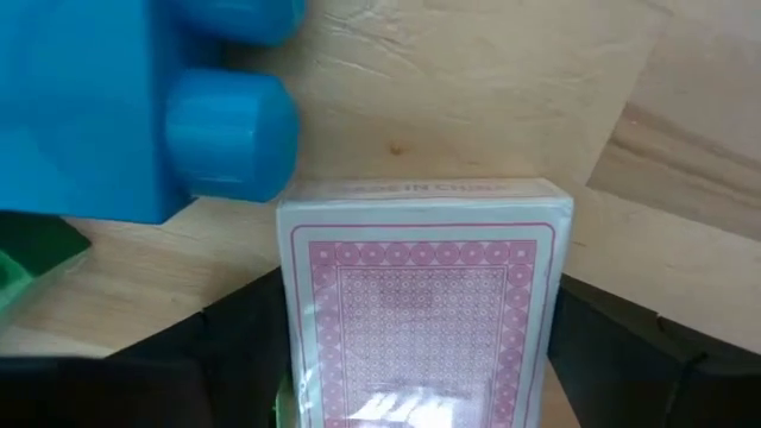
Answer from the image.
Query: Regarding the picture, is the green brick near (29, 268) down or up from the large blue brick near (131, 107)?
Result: down
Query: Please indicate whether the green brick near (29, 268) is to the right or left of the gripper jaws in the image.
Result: left
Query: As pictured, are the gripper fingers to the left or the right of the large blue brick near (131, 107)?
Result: right
